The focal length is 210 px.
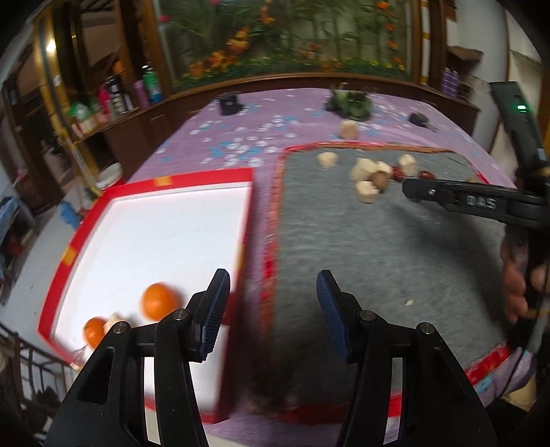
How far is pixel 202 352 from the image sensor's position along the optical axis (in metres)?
0.064

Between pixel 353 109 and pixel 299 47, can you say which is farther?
pixel 299 47

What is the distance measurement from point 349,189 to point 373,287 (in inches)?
5.26

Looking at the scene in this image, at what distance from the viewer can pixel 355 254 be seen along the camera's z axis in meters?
0.187

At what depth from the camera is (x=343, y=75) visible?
105.8 cm

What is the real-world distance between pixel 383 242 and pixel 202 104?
1.480 metres

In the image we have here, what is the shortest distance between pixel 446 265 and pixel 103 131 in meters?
1.957

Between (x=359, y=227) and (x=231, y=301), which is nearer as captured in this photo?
(x=231, y=301)

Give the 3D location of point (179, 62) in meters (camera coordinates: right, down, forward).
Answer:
(-0.653, -1.150, 1.060)

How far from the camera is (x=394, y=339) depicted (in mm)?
64

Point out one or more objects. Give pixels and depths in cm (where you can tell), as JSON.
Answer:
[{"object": "small black box", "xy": [229, 103], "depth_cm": 51.1}, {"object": "grey mat", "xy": [378, 258], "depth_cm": 18.1}, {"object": "pale chunk", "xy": [115, 318]}, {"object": "purple flowered cloth", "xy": [241, 144], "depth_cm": 38.0}, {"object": "red-rimmed white tray", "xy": [189, 235], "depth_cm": 22.0}]

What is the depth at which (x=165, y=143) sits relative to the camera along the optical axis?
0.440 m

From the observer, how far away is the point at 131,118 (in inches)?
43.90

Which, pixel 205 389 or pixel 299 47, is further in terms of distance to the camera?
pixel 299 47

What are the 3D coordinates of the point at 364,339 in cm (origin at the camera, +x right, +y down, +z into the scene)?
(3.5, 4.4, 6.6)

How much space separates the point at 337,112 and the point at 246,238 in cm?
44.9

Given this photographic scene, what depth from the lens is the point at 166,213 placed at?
25.2cm

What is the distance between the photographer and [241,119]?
492 millimetres
